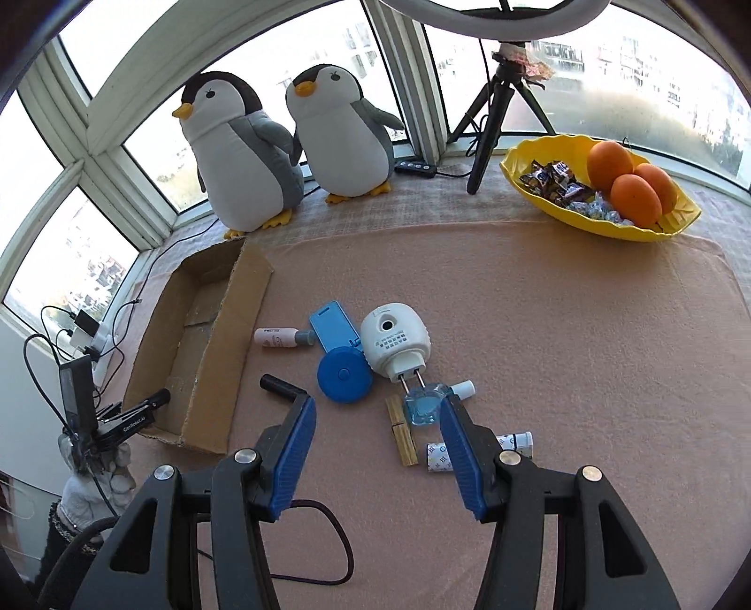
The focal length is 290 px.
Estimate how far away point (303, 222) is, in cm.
42.0
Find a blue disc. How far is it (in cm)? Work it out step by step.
Position in the image: (345, 376)
Opposite edges: (331, 350), (356, 400)
Apparent size = sqrt((356 - 331)^2 + (400 - 350)^2) = 56 px
True size: about 4.9 cm
Distance = focal length * true size / apparent size = 290 * 4.9 / 56 = 25.4 cm
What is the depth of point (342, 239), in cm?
36.5
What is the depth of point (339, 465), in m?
0.226
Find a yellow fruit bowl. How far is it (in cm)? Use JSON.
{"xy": [569, 149], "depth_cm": 29.3}
